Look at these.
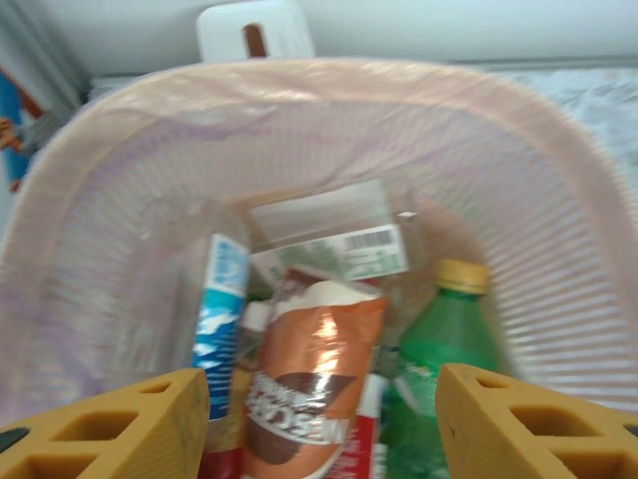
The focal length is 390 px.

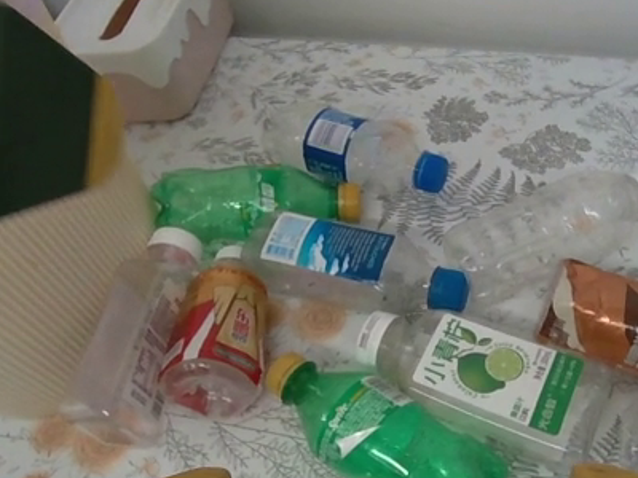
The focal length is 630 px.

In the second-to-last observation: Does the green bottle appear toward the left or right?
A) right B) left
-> A
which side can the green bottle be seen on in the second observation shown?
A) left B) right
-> B
